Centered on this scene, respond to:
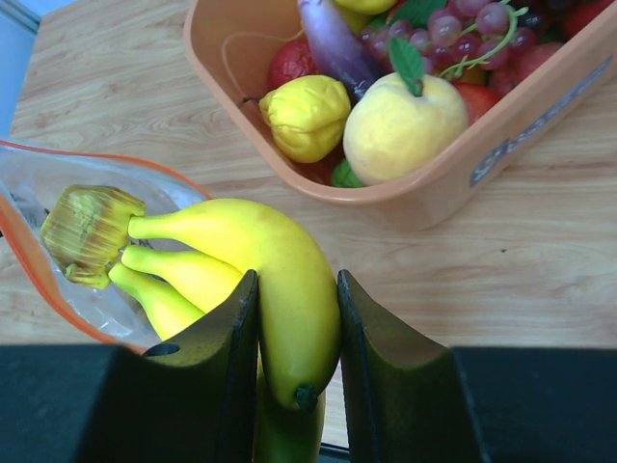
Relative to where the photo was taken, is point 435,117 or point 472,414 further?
point 435,117

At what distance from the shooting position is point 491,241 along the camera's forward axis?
1.078ft

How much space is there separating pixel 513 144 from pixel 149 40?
0.592 m

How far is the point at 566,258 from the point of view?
302 mm

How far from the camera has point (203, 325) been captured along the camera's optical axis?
91 mm

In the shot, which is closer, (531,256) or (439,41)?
(439,41)

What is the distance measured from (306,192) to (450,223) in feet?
0.599

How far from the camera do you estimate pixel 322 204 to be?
1.335ft

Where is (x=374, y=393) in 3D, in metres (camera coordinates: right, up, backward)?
(0.015, -0.034, -0.078)

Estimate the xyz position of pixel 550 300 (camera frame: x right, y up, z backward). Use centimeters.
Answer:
(20.0, -5.7, -30.0)

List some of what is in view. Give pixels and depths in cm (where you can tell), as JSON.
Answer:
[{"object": "red-orange zip strip", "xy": [29, 262]}, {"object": "stem crown", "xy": [92, 231], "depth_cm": 19.2}]

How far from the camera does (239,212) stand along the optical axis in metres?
0.164

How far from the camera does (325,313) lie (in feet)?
0.390

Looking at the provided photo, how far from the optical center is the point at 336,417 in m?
0.346

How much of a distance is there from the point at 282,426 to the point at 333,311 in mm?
37

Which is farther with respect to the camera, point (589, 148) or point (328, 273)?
point (589, 148)

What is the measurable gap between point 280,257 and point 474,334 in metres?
0.250

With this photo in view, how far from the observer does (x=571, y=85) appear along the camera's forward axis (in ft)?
0.762
